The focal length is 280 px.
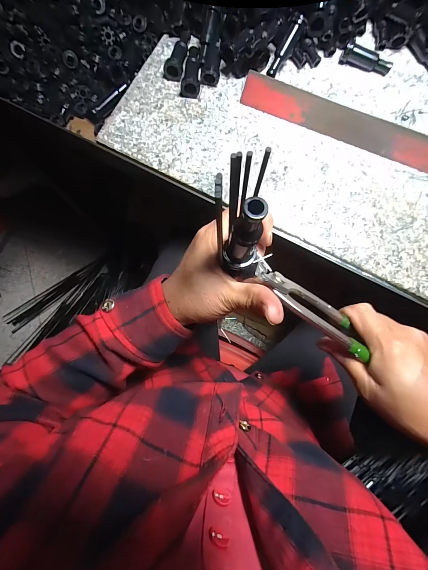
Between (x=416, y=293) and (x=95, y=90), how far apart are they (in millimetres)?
480

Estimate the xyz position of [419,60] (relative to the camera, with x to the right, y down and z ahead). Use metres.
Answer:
(0.278, -0.304, 0.375)

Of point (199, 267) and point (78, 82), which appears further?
point (78, 82)

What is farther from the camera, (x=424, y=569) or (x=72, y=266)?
(x=72, y=266)

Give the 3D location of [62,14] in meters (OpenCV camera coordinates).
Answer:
(-0.194, -0.347, 0.355)

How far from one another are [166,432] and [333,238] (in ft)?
0.898

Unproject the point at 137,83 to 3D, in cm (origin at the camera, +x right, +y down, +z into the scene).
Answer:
(-10.1, -26.8, 36.8)

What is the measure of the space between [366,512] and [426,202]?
0.339 m

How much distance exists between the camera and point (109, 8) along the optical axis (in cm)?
36.3

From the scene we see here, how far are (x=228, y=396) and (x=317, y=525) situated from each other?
107 millimetres

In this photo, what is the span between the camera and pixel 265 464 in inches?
8.63

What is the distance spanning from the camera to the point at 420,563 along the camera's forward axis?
162 millimetres

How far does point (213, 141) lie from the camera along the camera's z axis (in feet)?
1.159

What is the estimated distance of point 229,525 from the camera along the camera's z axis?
0.173 meters

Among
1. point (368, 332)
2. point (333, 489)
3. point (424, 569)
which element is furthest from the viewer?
point (368, 332)

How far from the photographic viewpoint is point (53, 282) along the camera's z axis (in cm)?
114.1

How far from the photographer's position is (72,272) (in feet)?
3.729

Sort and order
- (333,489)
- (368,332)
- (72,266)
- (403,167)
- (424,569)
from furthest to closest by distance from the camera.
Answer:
(72,266) > (403,167) > (368,332) > (333,489) > (424,569)

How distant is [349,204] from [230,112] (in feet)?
0.633

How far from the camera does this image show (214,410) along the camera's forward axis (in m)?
0.242

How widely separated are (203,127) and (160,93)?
0.076m

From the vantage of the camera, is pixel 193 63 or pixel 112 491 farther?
pixel 193 63

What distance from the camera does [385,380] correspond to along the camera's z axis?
0.684 feet
